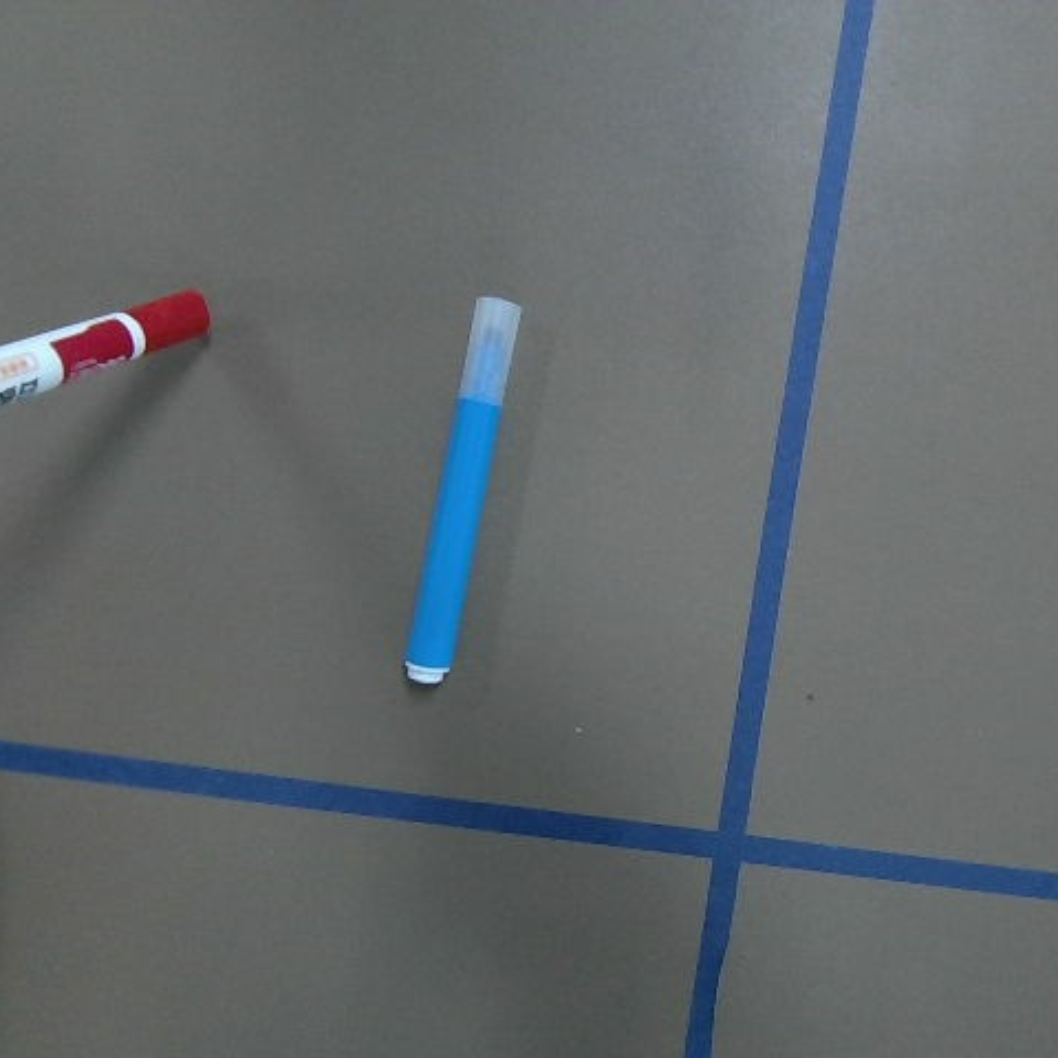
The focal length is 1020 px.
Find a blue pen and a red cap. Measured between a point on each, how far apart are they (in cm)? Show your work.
Blue pen: pixel (497, 318), depth ≈ 34.7 cm
Red cap: pixel (179, 318), depth ≈ 33.6 cm
Difference across the image ≈ 10.3 cm
Depth difference = 34.7 - 33.6 = 1.1 cm
Distance = √(difference across the image² + depth difference²) = √(10.3² + 1.1²) = 10.4 cm
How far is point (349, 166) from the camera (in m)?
0.354
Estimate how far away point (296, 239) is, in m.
0.353
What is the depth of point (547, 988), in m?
0.362
